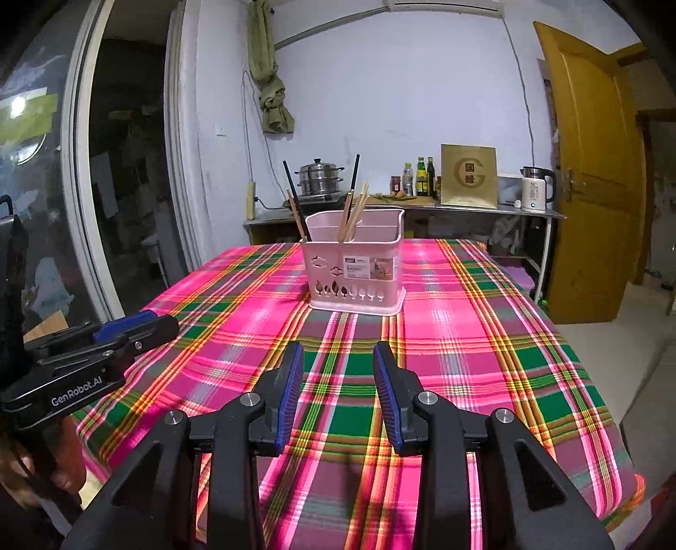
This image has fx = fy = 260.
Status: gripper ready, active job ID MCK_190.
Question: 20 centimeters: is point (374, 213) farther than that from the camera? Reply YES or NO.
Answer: YES.

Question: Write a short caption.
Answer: A pink chopstick holder stands on a colorful plaid tablecloth in front of a gripper.

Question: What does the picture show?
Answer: A black gripper faces a pink utensil holder with chopsticks on a table covered in a bright plaid cloth, with a counter and an open wooden door behind.

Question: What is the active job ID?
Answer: The active job ID is MCK_190.

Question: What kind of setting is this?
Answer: A home kitchen or dining area

